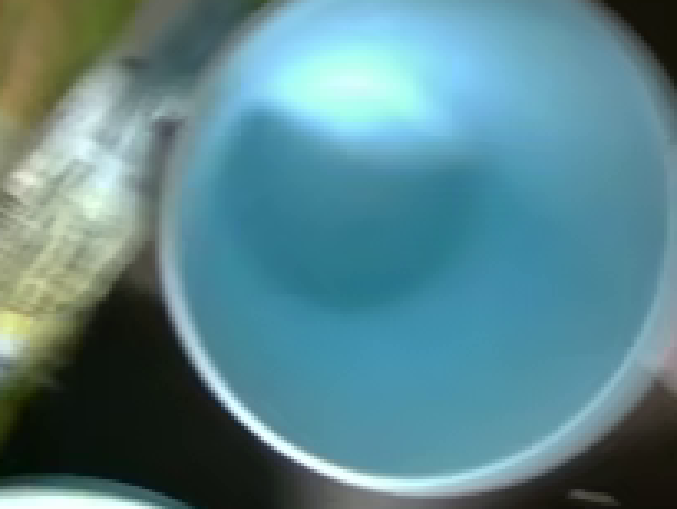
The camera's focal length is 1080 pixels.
### Is the point at x=586, y=474 out past 6 in from the camera?
a: No
b: Yes
b

### Is the point at x=104, y=236 more in the foreground than the point at x=219, y=371?
a: No
b: Yes
a

### How far off is the point at x=1, y=504 from the point at x=51, y=368?
a: 2 in
b: 4 in
a

### How far does the camera sit from the point at x=51, y=368?
a: 26 in
b: 15 in
c: 9 in
d: 5 in
c

### Need the closer of the point at x=1, y=504 and the point at x=338, y=226 to the camera.
a: the point at x=338, y=226
b: the point at x=1, y=504
b

### Guess how far the point at x=662, y=236 is from the lens.
a: 3 in
b: 6 in
b

